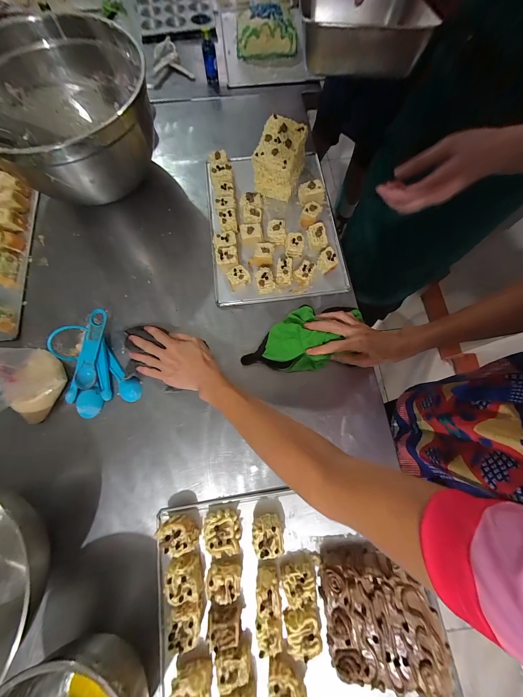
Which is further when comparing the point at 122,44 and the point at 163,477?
the point at 122,44

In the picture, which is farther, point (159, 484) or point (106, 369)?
point (106, 369)

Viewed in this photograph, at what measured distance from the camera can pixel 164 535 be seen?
0.307 meters

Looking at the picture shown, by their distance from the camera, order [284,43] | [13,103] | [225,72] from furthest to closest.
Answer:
[225,72], [284,43], [13,103]

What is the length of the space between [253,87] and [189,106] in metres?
0.166

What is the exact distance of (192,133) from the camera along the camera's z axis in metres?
0.569

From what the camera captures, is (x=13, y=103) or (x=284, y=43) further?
(x=284, y=43)

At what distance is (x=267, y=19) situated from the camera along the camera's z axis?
58.8 centimetres

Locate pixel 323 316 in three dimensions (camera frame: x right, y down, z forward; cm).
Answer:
(10.6, -5.5, 40.7)

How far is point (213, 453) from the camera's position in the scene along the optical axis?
370mm

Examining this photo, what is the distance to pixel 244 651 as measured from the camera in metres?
0.296

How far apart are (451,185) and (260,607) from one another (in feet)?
1.922

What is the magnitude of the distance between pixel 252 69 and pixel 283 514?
39.99 inches

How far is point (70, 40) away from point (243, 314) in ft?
1.854

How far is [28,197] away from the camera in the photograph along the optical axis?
0.488 metres

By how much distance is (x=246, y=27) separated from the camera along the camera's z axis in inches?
23.95

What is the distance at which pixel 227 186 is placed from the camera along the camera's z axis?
48.2 centimetres

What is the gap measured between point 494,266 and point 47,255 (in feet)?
4.733

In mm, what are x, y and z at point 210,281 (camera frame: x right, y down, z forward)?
(-98, -131, 466)

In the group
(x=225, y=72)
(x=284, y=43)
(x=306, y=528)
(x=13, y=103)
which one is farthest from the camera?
(x=225, y=72)

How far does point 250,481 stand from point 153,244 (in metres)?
0.462

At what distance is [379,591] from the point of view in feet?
0.950

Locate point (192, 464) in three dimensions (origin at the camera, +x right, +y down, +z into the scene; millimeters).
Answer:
(-106, 177, 365)
